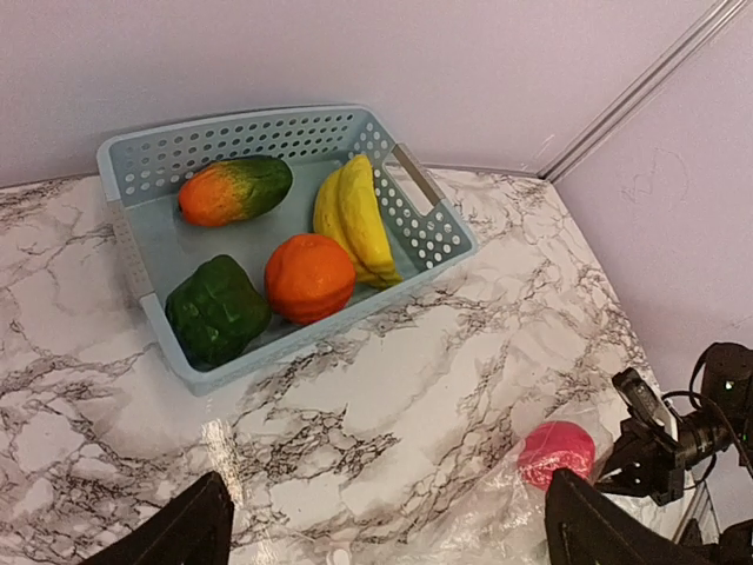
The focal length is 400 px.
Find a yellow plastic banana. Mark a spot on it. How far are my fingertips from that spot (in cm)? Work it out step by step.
Where the fingertips would meet: at (387, 496), depth ≈ 9.3 cm
Yellow plastic banana: at (357, 199), depth ≈ 35.2 cm
Ahead = object depth - fingertip depth = 35.2 - 9.3 = 25.9 cm
Right of the fingertips ≈ -2.5 cm
Down from the fingertips ≈ -13.5 cm
Distance = sqrt(ahead^2 + right^2 + down^2) = sqrt(25.9^2 + (-2.5)^2 + (-13.5)^2) = 29.3 cm
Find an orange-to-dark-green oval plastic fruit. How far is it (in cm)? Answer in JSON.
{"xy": [239, 188], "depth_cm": 32.2}
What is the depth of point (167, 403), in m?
0.262
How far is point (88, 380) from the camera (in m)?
0.237
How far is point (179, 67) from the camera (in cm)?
28.0
